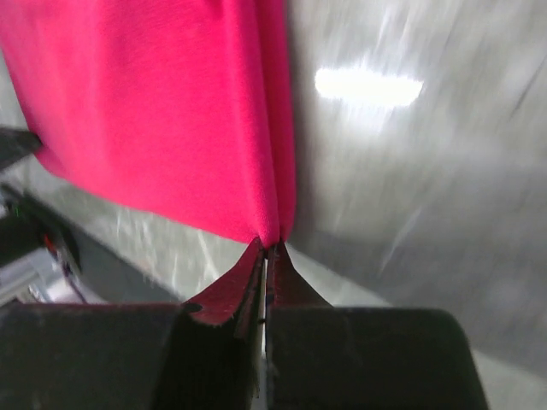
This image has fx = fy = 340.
The estimated distance from the cloth @ [154, 111] to pixel [274, 103] is 0.07 m.
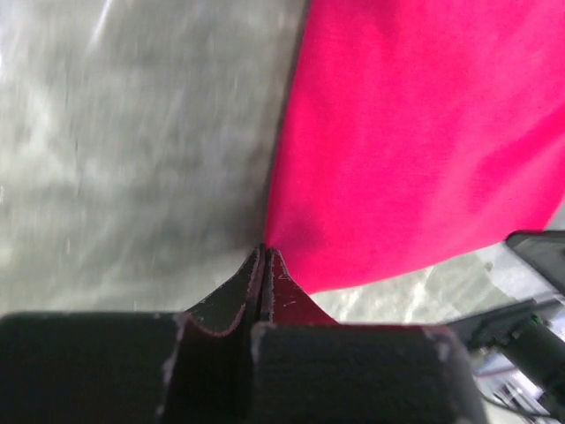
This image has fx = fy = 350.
The estimated distance from the cloth @ [414, 132] to pixel [114, 56] is 0.12 m.
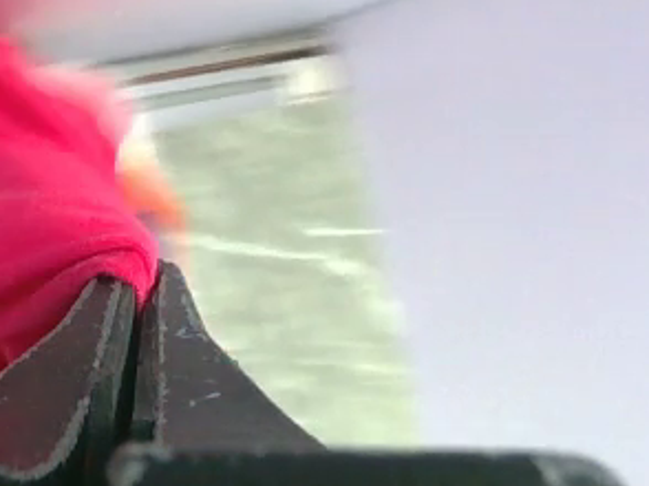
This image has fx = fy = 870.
The estimated distance from pixel [230, 122] to pixel [513, 356] is 0.27 m.
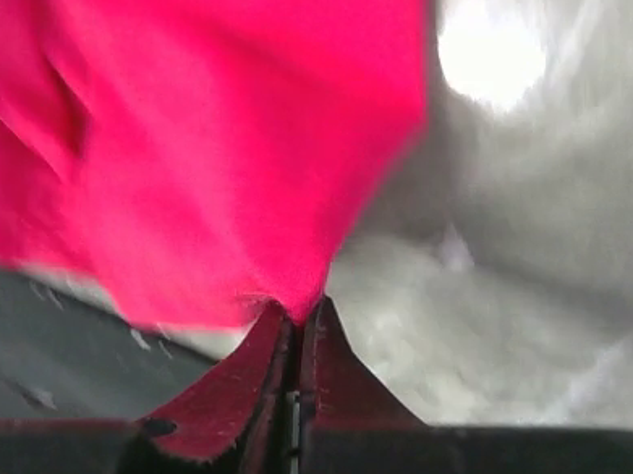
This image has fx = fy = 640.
The estimated distance from the cloth @ [167, 75] to pixel [617, 96] is 0.11 m.
